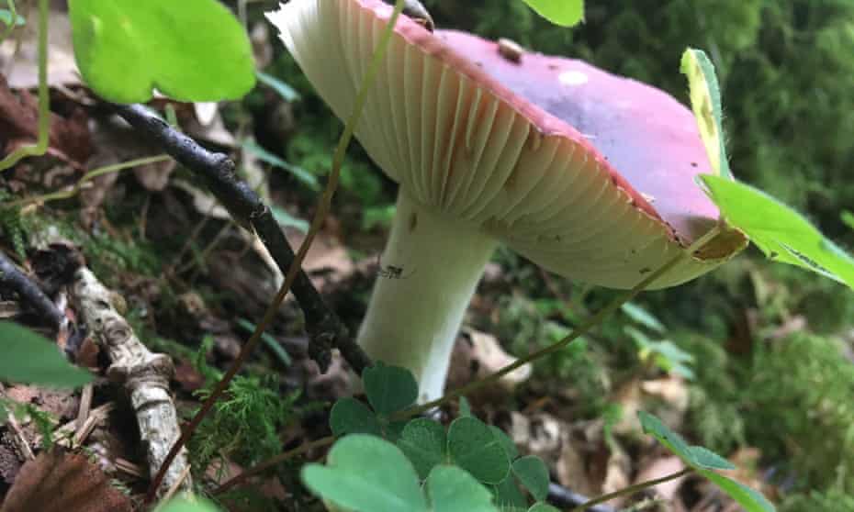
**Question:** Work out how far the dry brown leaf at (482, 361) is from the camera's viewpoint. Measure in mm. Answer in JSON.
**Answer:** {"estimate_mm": 189}

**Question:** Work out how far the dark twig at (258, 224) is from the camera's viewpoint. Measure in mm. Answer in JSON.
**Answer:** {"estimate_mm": 122}

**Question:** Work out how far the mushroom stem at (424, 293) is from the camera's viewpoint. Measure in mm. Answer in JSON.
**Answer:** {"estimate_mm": 156}

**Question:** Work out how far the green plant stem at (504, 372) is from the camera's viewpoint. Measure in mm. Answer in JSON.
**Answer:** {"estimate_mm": 116}

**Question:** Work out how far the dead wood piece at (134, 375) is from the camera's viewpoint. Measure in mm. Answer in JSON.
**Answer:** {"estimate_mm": 122}

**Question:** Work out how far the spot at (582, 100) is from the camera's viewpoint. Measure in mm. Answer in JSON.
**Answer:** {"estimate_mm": 167}

